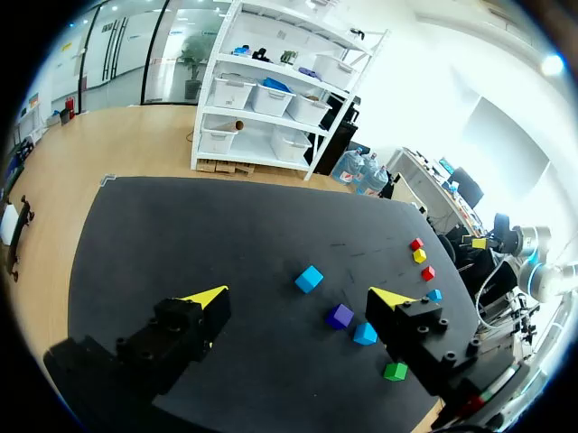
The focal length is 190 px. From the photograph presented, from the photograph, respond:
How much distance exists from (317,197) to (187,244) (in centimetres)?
34.4

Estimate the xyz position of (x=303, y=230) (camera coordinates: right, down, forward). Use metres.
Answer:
(0.013, 0.021, 0.399)

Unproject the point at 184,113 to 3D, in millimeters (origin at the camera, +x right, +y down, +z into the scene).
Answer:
(-1529, -1456, 1938)

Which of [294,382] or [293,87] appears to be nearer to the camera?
[294,382]

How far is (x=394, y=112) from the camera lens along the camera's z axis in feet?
6.30

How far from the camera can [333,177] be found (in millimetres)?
2179

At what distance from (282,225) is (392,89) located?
2371 millimetres

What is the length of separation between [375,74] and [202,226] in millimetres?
2297

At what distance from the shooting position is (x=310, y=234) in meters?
0.40

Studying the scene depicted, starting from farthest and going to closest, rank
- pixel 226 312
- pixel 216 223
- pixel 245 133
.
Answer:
pixel 245 133, pixel 216 223, pixel 226 312

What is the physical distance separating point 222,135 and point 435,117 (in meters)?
2.91

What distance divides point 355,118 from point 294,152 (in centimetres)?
80.0

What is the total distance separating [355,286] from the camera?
13.95 inches

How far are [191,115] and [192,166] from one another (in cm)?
122.3

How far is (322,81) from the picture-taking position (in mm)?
1141

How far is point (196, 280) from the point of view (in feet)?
0.79

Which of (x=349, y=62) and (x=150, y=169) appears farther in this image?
(x=349, y=62)

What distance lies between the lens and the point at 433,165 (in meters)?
2.18

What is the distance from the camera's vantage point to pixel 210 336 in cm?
7.4

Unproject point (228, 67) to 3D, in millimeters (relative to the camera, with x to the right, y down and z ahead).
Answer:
(-584, -1306, 1143)

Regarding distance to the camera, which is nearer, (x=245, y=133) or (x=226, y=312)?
(x=226, y=312)

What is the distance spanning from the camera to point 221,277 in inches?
10.28

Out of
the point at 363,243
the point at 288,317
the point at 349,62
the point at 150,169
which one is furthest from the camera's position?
the point at 349,62
